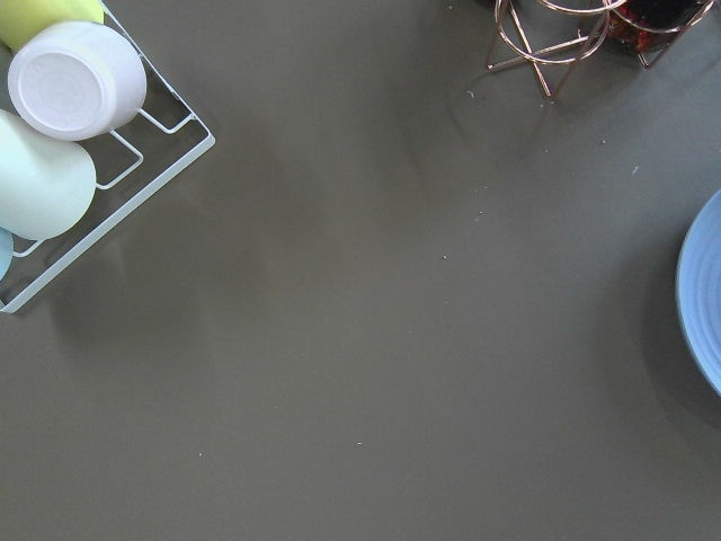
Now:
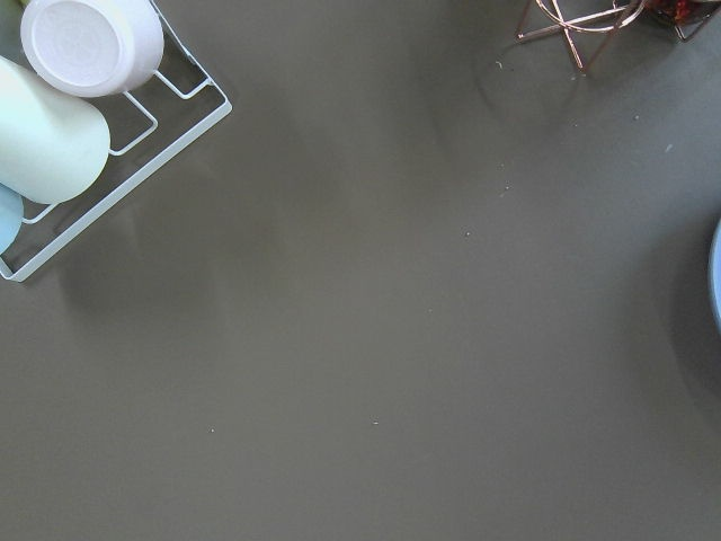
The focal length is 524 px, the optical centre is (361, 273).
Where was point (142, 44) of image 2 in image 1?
[124, 87]
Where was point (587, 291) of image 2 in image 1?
[560, 310]
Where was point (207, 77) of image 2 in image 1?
[191, 112]
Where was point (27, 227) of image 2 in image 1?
[18, 260]
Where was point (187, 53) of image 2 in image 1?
[171, 89]
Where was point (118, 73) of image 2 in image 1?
[102, 117]
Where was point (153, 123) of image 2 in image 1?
[139, 157]
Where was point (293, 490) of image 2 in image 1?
[279, 512]
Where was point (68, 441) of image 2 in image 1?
[59, 468]
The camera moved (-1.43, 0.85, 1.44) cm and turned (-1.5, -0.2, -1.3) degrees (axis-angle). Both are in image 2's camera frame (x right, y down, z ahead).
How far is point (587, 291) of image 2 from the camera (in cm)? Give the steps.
Match in image 1: (560, 310)
Lens distortion: small
Without the rotation = (560, 310) rotated by (1.5, 0.2, 1.3) degrees = (561, 301)
Parallax in x = 561 - 587 = -26 px
Pixels from centre = 561 - 361 = 200 px
Depth = (focal length × move right - pixels from centre × move ahead) / parallax = (524 × (-1.43) - 200 × 1.44) / (-26) = (-749.32 - 288) / (-26) = -1037.32 / (-26) = 39.9 cm
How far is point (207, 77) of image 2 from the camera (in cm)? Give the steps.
Match in image 1: (191, 112)
Lens distortion: small
Without the rotation = (191, 112) rotated by (1.5, 0.2, 1.3) degrees = (195, 93)
Parallax in y = 93 - 77 = 16 px
Pixels from centre = 93 - 273 = -180 px
Depth = (focal length × move down - pixels from centre × move ahead) / parallax = (524 × 0.85 - (-180) × 1.44) / 16 = (445.4 - (-259.2)) / 16 = 704.6 / 16 = 44.0 cm
